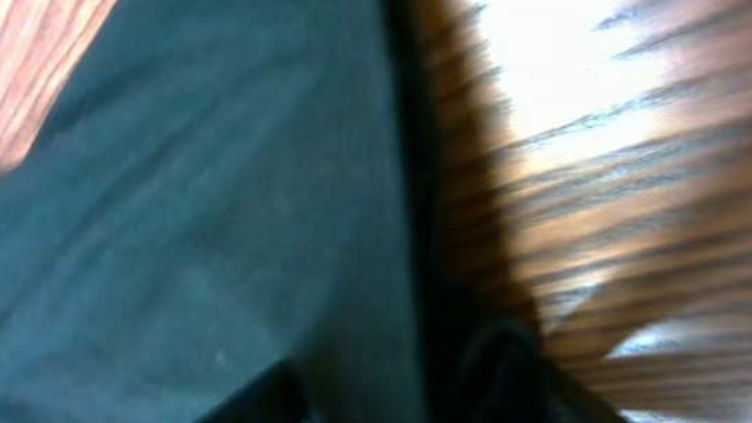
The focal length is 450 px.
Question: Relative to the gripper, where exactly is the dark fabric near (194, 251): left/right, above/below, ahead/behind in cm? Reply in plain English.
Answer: Should be 5.7 cm to the left, 1.6 cm up and 2.9 cm forward.

